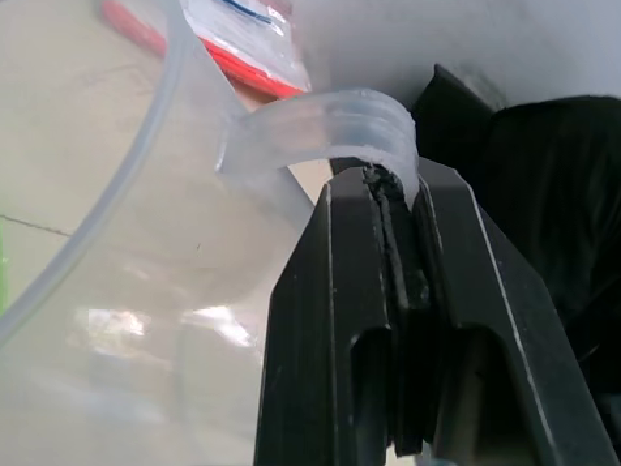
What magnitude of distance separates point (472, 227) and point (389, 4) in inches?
27.58

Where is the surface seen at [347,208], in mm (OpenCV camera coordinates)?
(5, -3, 69)

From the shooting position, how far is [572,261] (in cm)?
64.7

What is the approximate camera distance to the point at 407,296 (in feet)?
0.203

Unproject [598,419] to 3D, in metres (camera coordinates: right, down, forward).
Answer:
(0.036, 0.023, 0.063)

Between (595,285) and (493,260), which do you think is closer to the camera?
(493,260)

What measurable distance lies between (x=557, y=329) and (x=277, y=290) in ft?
0.113

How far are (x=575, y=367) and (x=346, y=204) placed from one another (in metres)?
0.035

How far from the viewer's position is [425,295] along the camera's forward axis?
0.203 ft

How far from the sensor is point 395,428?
0.221 feet

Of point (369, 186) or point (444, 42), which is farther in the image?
point (444, 42)

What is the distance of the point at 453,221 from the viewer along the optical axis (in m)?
0.066

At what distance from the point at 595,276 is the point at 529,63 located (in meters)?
0.358

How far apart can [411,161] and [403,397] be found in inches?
1.33

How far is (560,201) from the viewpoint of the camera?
628 millimetres

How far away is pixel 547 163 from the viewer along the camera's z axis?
63.4 cm

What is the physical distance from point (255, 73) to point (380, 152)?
484 millimetres

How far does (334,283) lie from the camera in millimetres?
61

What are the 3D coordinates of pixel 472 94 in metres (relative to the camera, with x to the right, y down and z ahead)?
(0.254, -0.216, 0.778)

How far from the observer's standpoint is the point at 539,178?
63.6 cm
